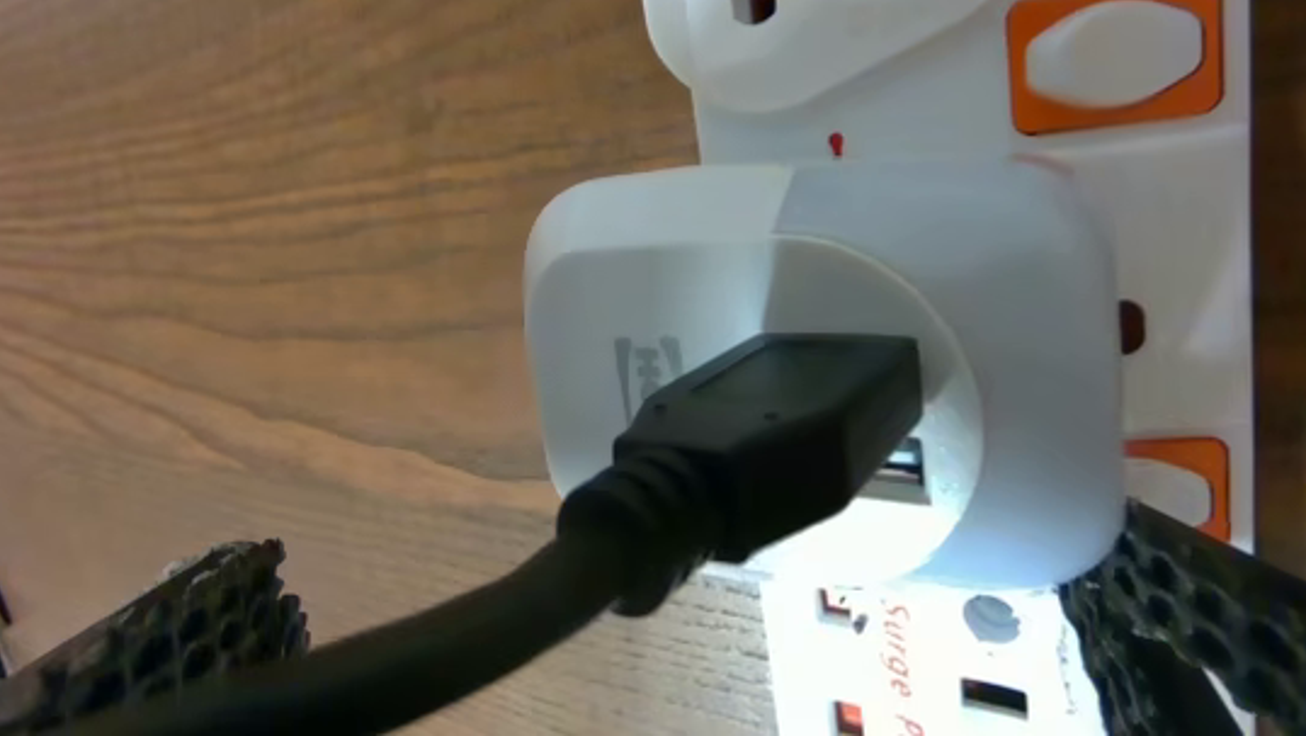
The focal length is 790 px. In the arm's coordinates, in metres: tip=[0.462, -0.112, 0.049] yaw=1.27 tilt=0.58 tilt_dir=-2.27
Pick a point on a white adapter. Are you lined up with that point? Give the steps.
White adapter: pixel (896, 295)
Where the gripper would land: (808, 427)
Offset right in the image ≈ 0.029 m
Offset up in the image ≈ 0.039 m
Image right, in the arm's axes = (cos(yaw), sin(yaw)) = (cos(1.27), sin(1.27)) = (0.296, 0.955)
Image up, in the arm's axes = (-sin(yaw), cos(yaw)) = (-0.955, 0.296)
Move = offset right × image right + offset up × image up = 0.029 × (0.296, 0.955) + 0.039 × (-0.955, 0.296) = (-0.029, 0.039) m
Goal = tip + move = (0.462, -0.112) + (-0.029, 0.039) = (0.433, -0.073) m
Distance to move = √((-0.029)² + 0.039²) = 0.049 m
Lined up (within 0.02 m)? 0.049 ≥ 0.02, so no
